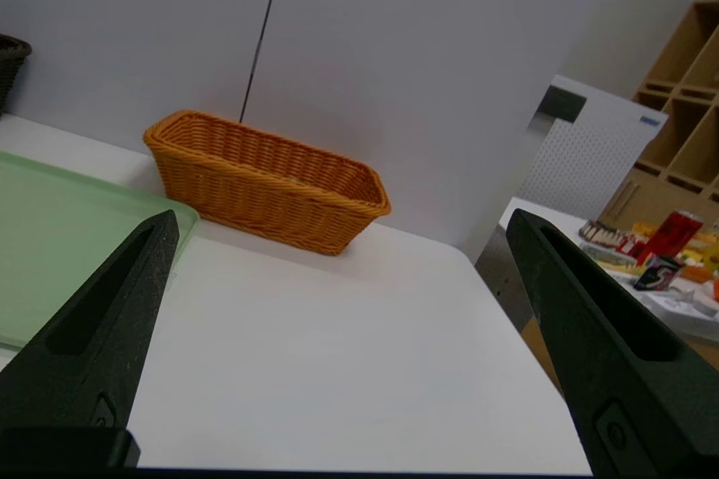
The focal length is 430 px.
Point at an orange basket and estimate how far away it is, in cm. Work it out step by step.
Location: (267, 193)
Edges: (147, 147), (376, 220)
Apparent size = sqrt((376 - 147)^2 + (220 - 147)^2) = 240 px
True size: about 26.3 cm
Distance from the camera = focal length * true size / apparent size = 430 * 26.3 / 240 = 47.1 cm
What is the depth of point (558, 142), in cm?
134.1
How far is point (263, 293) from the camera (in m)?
0.426
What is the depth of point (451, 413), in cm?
35.5
